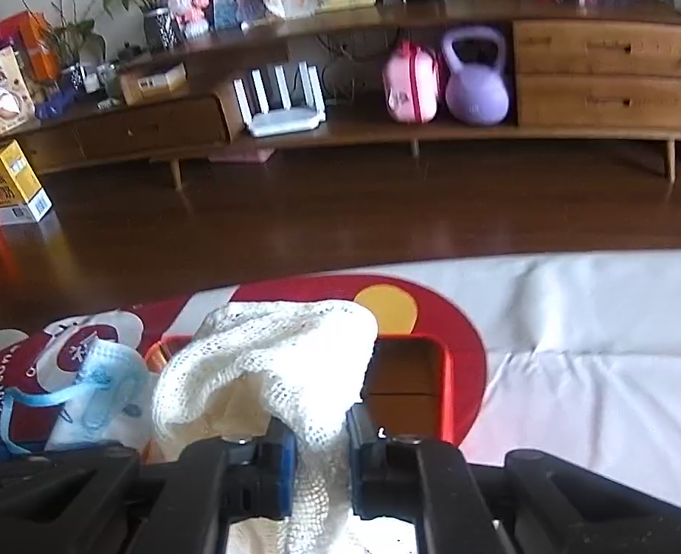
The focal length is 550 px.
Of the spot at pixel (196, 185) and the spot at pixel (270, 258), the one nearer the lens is the spot at pixel (270, 258).
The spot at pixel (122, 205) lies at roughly 1.82 m from the camera.
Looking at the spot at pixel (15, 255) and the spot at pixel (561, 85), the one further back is the spot at pixel (15, 255).
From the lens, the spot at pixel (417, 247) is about 1.33 m away.
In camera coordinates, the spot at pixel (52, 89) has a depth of 1.85 m.
